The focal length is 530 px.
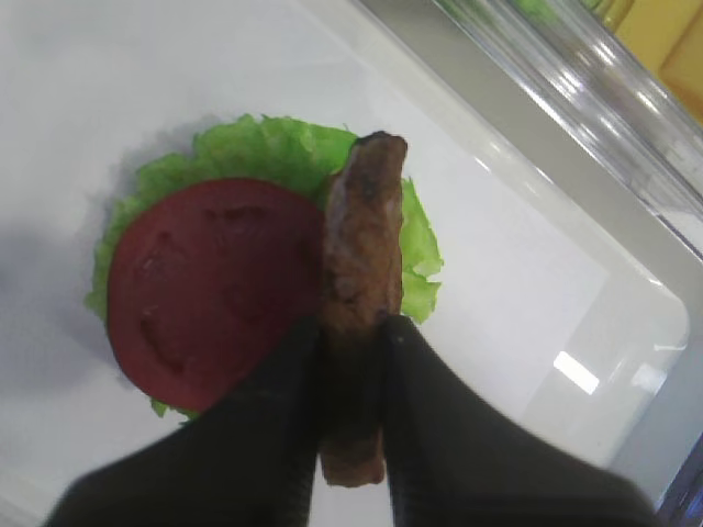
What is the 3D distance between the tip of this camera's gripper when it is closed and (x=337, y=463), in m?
0.024

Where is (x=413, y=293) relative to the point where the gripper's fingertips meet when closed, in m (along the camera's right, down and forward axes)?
(0.022, -0.008, 0.077)

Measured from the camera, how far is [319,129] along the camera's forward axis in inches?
7.45

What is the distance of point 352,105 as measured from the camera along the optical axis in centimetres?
21.7

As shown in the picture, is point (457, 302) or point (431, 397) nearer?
point (431, 397)

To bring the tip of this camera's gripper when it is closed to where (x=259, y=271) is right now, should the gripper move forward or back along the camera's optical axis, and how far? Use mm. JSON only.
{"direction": "forward", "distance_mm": 58}

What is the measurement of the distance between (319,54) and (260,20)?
0.025 m

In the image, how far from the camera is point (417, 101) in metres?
0.225

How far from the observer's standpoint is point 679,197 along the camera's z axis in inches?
8.30

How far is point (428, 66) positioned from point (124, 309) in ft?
0.495

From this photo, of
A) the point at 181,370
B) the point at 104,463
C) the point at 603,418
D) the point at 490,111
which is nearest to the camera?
the point at 181,370

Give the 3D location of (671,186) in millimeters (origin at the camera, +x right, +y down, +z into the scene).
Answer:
(122, -23, 207)

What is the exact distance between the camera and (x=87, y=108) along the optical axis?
0.627 feet

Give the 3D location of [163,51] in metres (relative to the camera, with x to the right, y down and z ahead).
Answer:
(-0.070, -0.072, 0.197)

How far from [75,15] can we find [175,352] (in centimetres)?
12.3

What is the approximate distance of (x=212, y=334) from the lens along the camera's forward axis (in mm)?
177

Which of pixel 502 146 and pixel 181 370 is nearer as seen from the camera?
pixel 181 370

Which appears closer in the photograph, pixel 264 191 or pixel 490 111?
pixel 264 191

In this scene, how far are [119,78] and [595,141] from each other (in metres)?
0.181

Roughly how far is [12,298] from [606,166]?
9.05 inches

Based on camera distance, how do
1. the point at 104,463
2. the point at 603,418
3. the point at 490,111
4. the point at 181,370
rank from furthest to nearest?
the point at 603,418
the point at 490,111
the point at 104,463
the point at 181,370

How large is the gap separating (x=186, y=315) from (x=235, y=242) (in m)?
0.029

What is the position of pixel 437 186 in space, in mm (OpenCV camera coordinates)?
(35, -26, 229)

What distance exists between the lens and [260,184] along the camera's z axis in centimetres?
17.9

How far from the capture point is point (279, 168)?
0.610 ft

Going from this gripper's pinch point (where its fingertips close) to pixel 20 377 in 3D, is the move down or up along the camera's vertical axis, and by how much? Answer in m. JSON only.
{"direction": "down", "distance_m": 0.020}

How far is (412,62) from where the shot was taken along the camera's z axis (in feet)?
0.731
